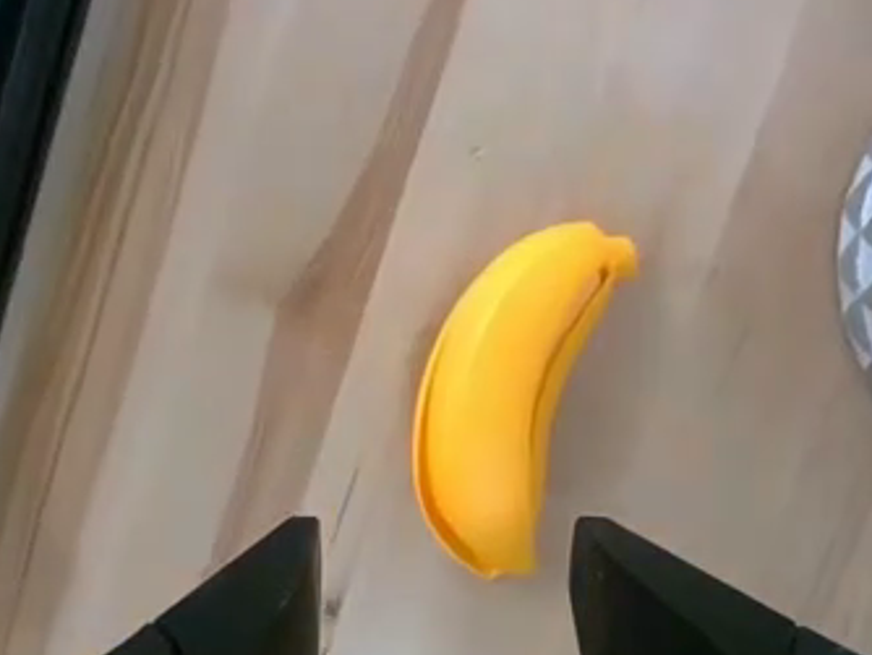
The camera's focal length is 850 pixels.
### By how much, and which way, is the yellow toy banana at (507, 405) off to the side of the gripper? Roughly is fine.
Right by 2 cm.

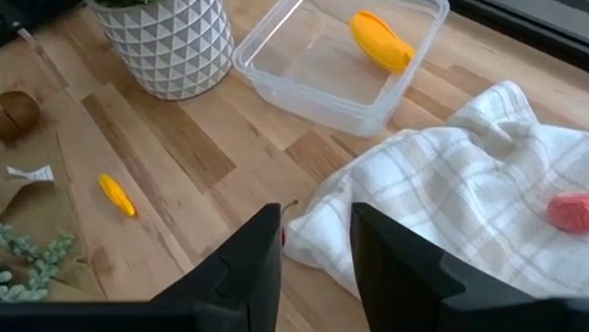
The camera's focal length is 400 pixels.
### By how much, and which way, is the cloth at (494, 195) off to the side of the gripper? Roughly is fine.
Right by 15 cm.

